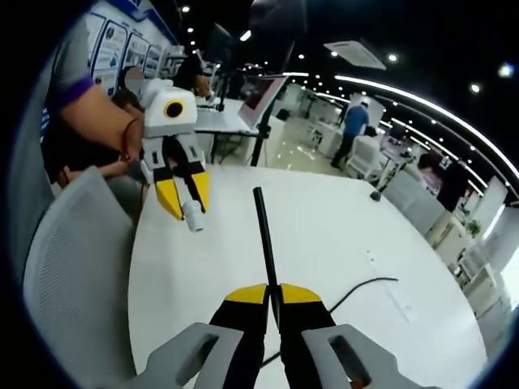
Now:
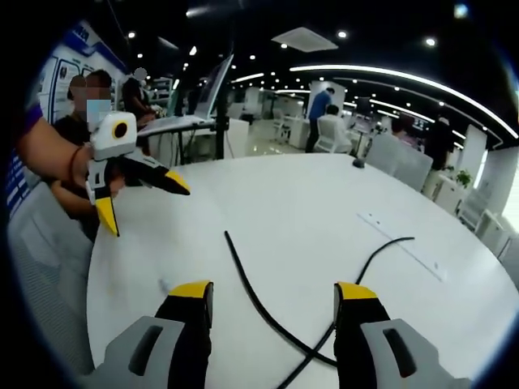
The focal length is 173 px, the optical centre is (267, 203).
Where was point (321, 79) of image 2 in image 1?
[363, 93]
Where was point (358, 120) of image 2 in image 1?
[390, 143]
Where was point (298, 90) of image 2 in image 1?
[338, 97]
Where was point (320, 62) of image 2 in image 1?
[366, 78]
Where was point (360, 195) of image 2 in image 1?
[366, 230]
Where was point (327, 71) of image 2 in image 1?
[370, 88]
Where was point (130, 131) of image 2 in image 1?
moved
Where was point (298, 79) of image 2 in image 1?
[340, 88]
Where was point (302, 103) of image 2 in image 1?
[339, 111]
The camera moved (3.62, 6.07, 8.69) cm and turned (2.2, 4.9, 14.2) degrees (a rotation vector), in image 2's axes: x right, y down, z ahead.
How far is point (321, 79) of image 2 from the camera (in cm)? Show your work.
In image 1: (363, 93)
Lens distortion: too large to triangulate
Depth by eye ≈ 453.3 cm
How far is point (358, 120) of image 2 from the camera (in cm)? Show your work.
In image 1: (390, 143)
Lens distortion: too large to triangulate
Depth by eye ≈ 306.0 cm
